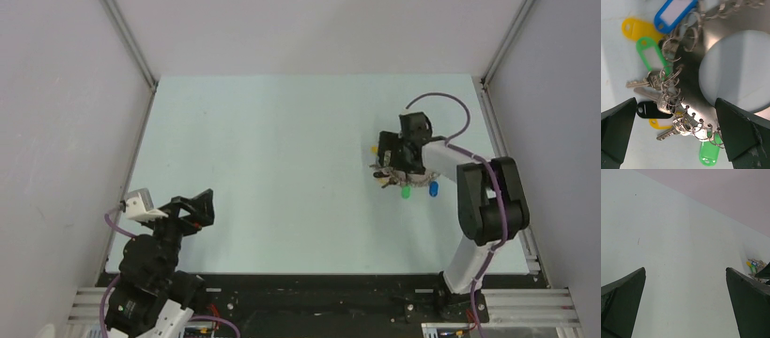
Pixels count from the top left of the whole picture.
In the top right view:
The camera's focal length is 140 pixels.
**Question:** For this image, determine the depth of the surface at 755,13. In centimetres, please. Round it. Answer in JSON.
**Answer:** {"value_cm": 14}

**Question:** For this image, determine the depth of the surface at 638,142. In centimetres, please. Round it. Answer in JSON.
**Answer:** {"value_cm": 21}

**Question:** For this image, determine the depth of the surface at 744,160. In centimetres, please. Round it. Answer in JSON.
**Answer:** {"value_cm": 9}

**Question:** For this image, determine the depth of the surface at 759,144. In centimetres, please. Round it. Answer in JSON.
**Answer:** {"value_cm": 7}

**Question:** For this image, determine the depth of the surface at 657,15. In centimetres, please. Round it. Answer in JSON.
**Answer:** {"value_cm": 14}

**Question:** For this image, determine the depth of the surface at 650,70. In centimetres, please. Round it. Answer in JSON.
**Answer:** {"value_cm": 16}

